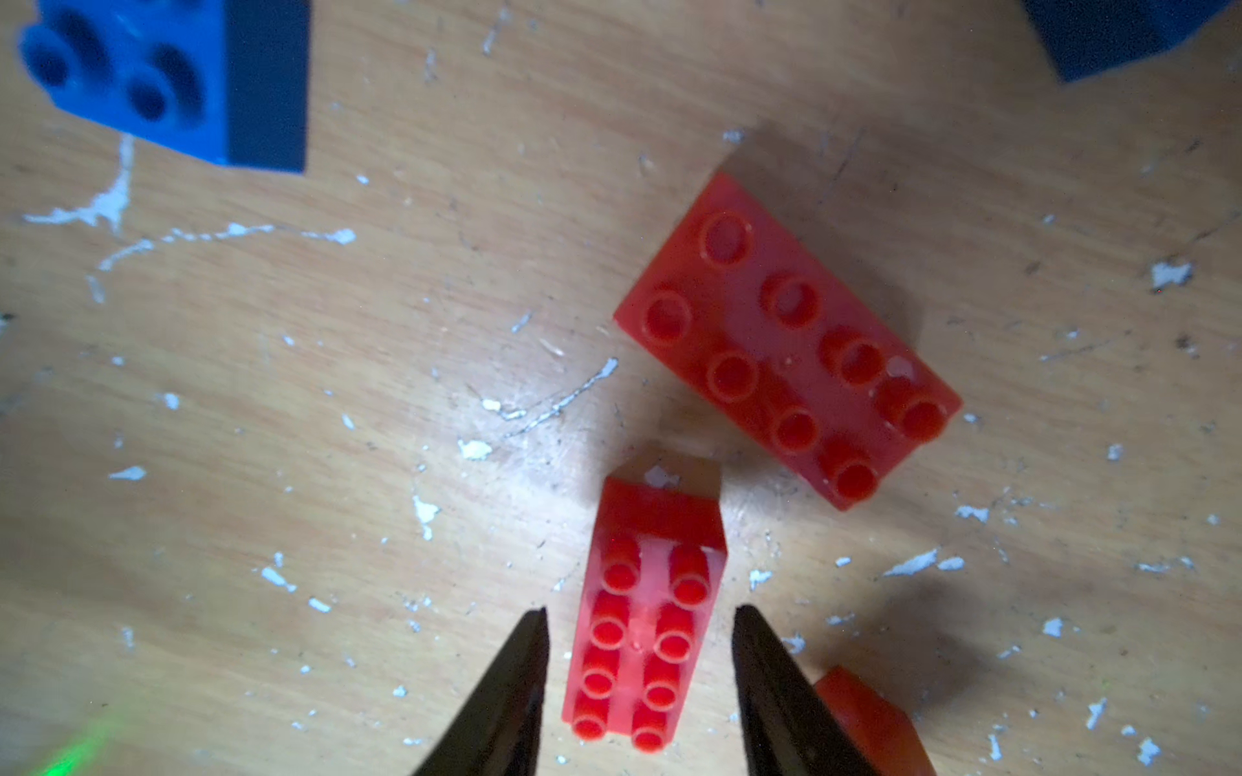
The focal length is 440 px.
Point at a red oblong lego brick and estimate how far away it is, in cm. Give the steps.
Position in the image: (645, 625)
Opposite edges: (621, 735), (671, 489)
Apparent span = sqrt((671 - 621)^2 + (735 - 489)^2) = 251 px
Physical span ≈ 6.3 cm
Depth = focal length * physical span / apparent span = 440 * 6.3 / 251 = 11.0 cm
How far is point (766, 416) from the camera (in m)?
0.085
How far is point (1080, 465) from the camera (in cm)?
10.6
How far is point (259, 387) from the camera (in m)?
0.114
